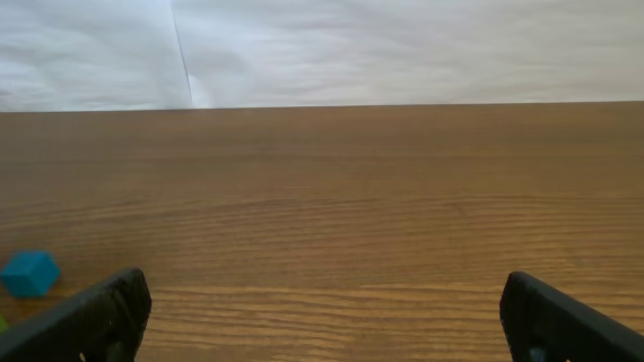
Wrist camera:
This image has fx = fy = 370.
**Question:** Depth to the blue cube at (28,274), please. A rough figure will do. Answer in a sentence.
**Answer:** The picture puts the blue cube at (28,274) at a depth of 30cm.

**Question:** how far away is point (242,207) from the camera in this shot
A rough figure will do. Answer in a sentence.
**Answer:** In this image, the depth of point (242,207) is roughly 40cm.

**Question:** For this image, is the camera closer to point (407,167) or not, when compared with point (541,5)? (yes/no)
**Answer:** Yes

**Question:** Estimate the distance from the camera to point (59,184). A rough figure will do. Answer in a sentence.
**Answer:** Point (59,184) is at a depth of 45cm.

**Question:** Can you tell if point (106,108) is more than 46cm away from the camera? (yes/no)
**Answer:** Yes

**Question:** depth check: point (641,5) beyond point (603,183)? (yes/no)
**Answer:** Yes

